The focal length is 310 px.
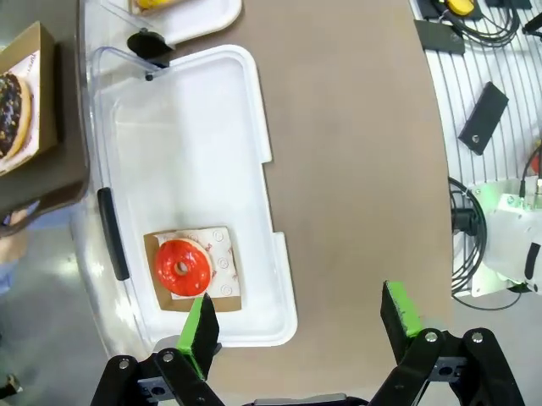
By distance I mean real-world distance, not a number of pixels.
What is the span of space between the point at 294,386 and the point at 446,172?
0.429 m

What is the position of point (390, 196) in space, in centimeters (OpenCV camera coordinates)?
(18.6, -1.9, 42.8)

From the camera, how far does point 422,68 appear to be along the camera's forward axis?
40.4 centimetres

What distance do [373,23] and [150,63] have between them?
1.151 feet

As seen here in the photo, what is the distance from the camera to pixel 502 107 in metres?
0.538

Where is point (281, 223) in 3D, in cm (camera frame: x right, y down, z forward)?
(2.4, 2.0, 43.4)

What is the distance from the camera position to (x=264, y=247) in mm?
431

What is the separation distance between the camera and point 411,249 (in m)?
0.433

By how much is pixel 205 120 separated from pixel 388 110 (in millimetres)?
267

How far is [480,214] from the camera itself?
558 mm

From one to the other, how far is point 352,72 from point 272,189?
0.213 m

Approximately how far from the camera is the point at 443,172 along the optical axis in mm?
419

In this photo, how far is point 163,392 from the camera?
91mm

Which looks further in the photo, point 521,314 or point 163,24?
point 521,314

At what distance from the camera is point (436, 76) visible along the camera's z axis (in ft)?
1.788

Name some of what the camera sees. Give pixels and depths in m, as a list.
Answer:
- red donut (182, 267): 0.426 m

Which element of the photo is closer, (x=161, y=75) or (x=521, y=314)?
(x=161, y=75)
